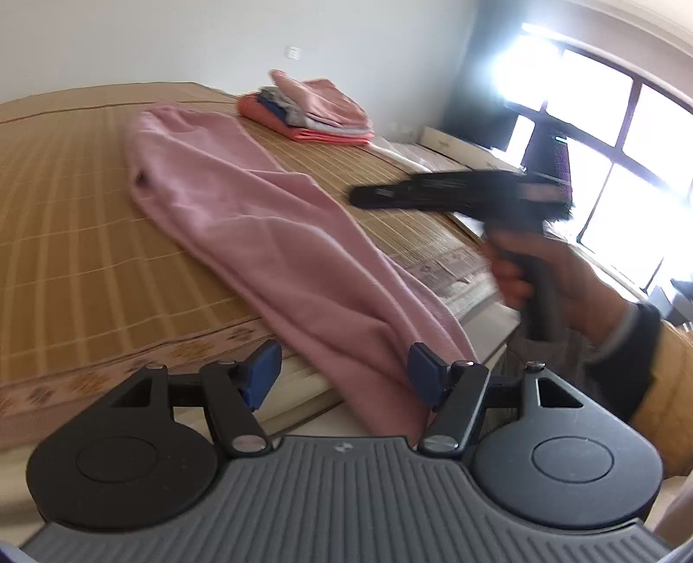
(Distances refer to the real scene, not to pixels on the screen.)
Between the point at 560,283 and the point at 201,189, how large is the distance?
342 mm

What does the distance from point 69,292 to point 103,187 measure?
158mm

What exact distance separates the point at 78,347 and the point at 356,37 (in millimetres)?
2537

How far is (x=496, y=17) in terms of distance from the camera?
234.8 centimetres

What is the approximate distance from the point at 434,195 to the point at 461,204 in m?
0.02

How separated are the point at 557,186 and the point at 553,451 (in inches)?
8.32

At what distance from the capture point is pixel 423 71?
2564 mm

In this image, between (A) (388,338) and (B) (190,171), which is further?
(B) (190,171)

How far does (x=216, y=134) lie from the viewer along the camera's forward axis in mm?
428

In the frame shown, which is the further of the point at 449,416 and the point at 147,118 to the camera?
the point at 147,118

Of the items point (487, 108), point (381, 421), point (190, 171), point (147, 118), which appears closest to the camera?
point (381, 421)

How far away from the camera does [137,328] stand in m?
0.16

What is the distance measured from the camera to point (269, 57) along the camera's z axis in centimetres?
164.9

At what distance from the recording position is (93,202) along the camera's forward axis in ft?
0.75

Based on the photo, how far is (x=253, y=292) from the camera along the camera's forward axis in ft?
0.68

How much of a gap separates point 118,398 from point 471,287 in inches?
12.12

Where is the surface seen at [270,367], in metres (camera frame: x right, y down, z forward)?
(-0.029, 0.035, 0.118)

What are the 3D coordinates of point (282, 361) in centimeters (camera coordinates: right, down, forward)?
(-3.7, 5.1, 18.1)

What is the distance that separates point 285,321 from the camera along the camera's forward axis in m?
0.20

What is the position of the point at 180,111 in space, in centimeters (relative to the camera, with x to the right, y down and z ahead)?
(-27.6, -26.8, 44.0)

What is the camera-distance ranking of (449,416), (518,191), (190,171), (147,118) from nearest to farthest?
1. (449,416)
2. (518,191)
3. (190,171)
4. (147,118)

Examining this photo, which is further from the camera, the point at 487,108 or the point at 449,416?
the point at 487,108

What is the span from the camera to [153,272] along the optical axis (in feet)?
0.65
